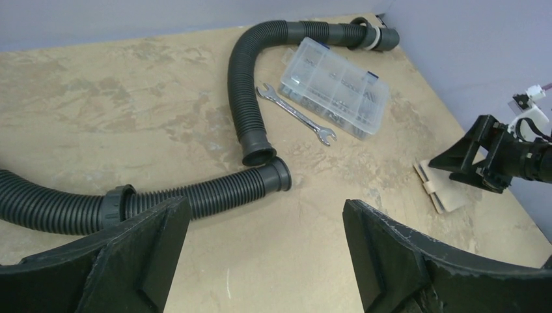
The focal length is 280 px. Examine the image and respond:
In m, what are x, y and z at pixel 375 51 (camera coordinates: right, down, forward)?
(0.237, -0.267, 0.689)

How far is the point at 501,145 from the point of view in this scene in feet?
1.46

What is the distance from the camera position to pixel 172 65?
0.48 meters

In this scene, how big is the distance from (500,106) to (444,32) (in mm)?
222

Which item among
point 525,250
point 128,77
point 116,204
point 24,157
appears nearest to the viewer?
point 116,204

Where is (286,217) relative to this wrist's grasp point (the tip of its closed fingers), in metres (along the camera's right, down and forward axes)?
(0.018, 0.065, 0.278)

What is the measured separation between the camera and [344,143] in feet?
1.73

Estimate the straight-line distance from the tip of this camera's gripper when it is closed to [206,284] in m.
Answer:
0.26

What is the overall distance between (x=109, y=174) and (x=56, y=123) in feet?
0.34

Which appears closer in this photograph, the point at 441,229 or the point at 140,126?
the point at 140,126

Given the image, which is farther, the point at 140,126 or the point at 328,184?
the point at 328,184

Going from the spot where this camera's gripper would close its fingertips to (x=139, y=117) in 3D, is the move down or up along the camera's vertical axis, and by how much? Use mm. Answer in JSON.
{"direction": "up", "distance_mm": 87}

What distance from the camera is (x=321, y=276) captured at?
404mm

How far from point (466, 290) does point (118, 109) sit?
46.6 centimetres

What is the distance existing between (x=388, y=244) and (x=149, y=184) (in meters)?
0.36

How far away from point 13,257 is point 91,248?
0.34 m

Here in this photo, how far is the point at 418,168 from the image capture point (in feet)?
1.83

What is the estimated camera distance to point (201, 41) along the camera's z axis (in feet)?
1.72

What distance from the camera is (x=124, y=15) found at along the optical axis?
0.44m

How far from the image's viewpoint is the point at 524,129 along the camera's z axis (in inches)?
17.92

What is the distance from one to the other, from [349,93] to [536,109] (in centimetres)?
29.7

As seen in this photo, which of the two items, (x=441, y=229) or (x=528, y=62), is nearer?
(x=441, y=229)

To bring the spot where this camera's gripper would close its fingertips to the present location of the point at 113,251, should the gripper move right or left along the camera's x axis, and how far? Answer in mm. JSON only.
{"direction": "left", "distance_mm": 41}

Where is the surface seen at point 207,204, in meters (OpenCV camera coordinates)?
(-0.092, 0.057, 0.354)

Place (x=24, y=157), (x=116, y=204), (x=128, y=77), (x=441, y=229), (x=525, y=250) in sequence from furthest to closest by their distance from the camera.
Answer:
(x=525, y=250)
(x=441, y=229)
(x=128, y=77)
(x=24, y=157)
(x=116, y=204)

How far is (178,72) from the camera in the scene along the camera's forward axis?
1.566 feet

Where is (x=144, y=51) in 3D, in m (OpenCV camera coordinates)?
(-0.232, -0.184, 0.474)
